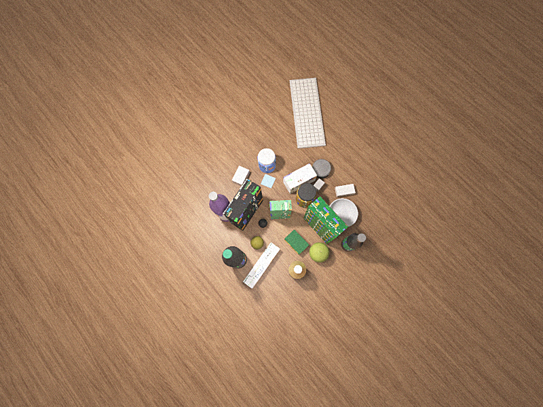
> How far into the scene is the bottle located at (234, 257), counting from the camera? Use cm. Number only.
112
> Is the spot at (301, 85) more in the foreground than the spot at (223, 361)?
no
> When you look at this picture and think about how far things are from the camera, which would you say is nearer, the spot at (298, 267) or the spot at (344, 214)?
spot at (298, 267)
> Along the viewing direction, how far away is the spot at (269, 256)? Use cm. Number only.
131
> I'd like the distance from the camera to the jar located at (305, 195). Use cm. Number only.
128
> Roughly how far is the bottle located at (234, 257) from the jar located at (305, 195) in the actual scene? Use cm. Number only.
39
